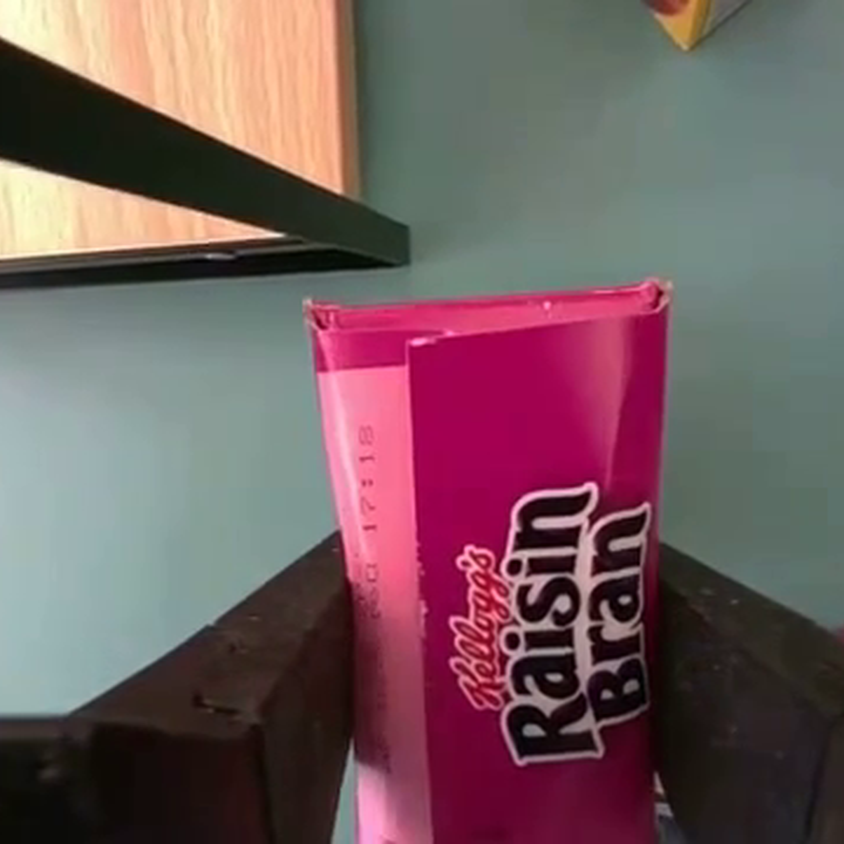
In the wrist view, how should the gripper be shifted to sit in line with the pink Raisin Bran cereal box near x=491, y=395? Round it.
Move 0.00 m to the left and 0.03 m up to align with the pink Raisin Bran cereal box near x=491, y=395.

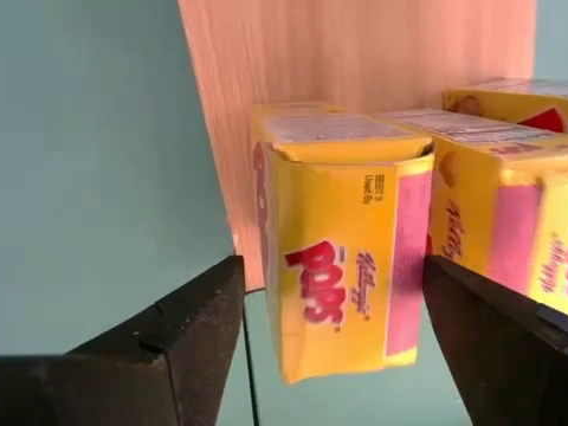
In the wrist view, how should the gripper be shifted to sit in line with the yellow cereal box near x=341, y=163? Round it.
Move 0.00 m to the left and 0.03 m up to align with the yellow cereal box near x=341, y=163.

